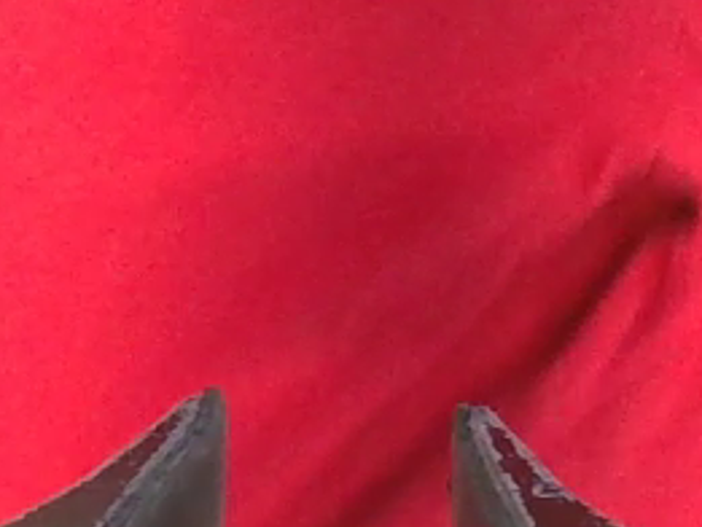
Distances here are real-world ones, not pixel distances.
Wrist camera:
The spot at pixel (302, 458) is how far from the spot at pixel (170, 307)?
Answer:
4.1 cm
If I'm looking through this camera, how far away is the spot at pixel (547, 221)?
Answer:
21.5 cm
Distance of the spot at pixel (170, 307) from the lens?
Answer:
20.5 cm
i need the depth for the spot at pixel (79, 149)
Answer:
19.5 cm
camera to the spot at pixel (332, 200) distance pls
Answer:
20.7 cm
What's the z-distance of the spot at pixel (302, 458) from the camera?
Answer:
21.4 cm
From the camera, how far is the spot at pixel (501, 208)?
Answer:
21.3 cm
